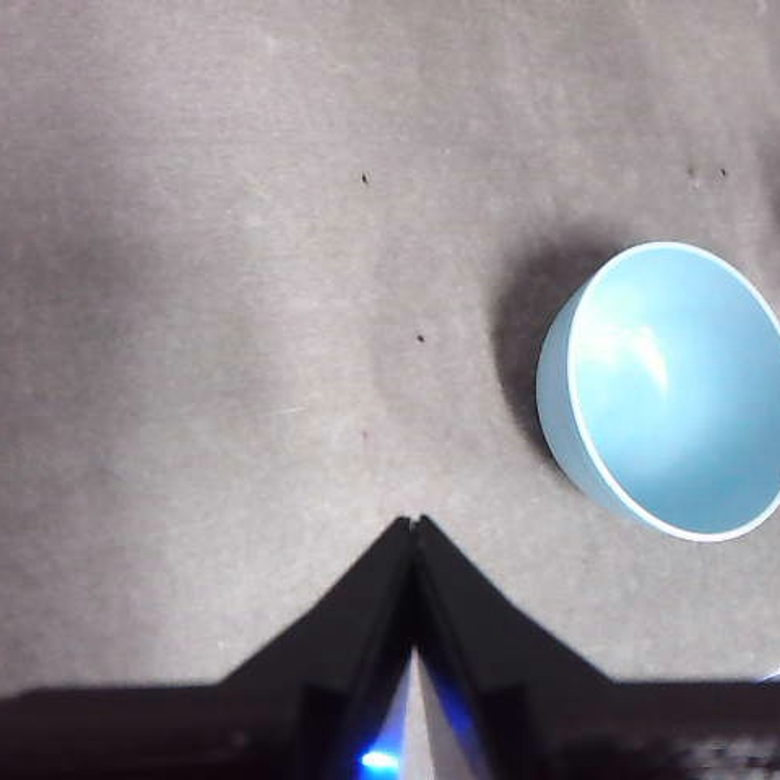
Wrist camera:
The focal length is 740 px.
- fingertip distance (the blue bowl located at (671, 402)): 24.9 centimetres
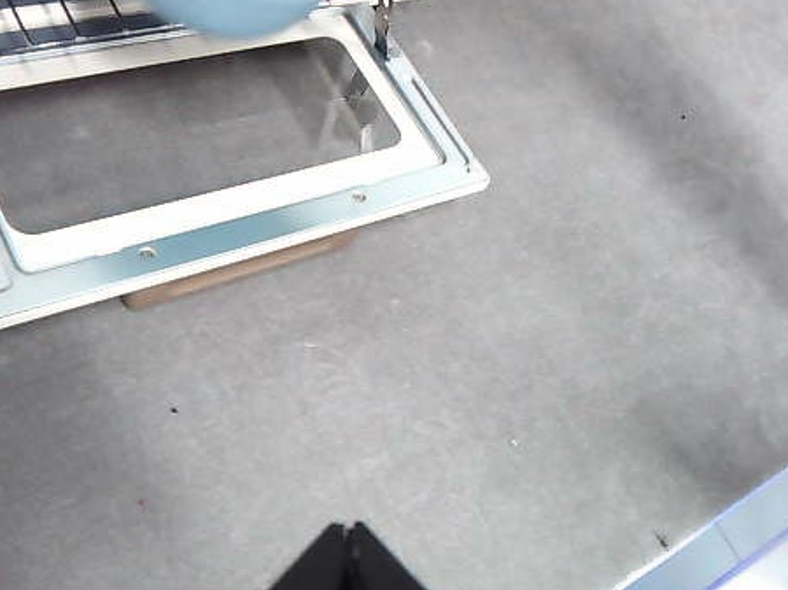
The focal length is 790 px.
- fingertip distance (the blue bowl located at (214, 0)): 28.8 centimetres
